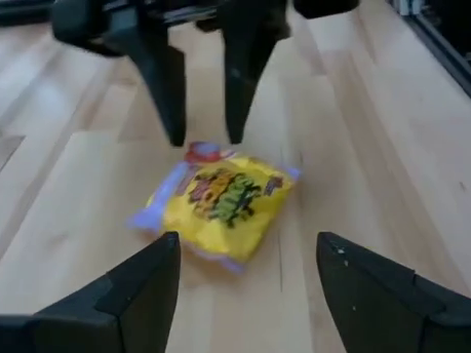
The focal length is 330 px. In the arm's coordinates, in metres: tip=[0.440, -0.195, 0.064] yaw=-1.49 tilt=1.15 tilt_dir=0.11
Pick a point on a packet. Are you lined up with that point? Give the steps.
Packet: at (222, 200)
Spot straight below the gripper: (251, 325)
Offset right in the picture: about -0.011 m
Offset up in the picture: about 0.059 m
Picture right, in the arm's axes = (cos(yaw), sin(yaw)) = (cos(-1.49), sin(-1.49)) = (0.081, -0.997)
Picture up, in the arm's axes = (-sin(yaw), cos(yaw)) = (0.997, 0.081)
Move = offset right * picture right + offset up * picture up = -0.011 * (0.081, -0.997) + 0.059 * (0.997, 0.081) = (0.058, 0.016) m
New position = tip + move = (0.440, -0.195) + (0.058, 0.016) = (0.498, -0.179) m
Length of the move = sqrt(0.058^2 + 0.016^2) = 0.060 m
Lined up (within 0.02 m)? 0.060 >= 0.02, so no
